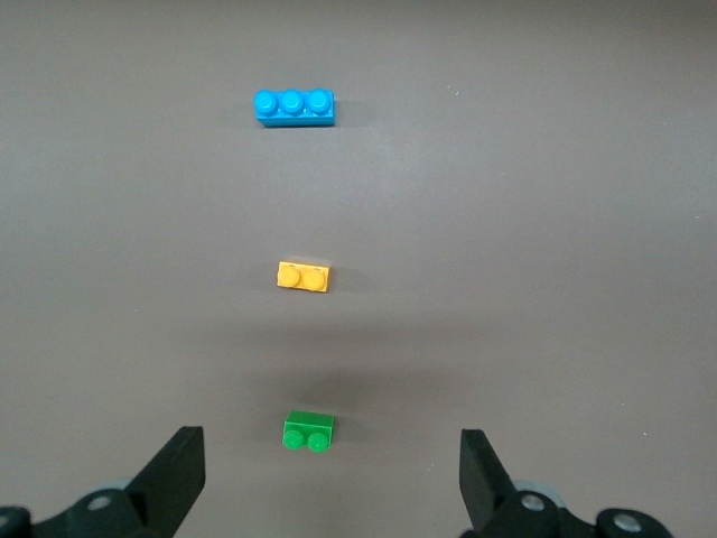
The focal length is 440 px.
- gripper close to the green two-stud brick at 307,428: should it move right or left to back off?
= right
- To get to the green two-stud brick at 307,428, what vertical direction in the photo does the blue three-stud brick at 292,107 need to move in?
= down
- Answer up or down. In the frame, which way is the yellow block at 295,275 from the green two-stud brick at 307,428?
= up
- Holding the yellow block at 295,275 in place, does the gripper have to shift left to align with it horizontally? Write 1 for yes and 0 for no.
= 1
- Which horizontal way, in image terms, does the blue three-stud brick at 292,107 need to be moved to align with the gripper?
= right
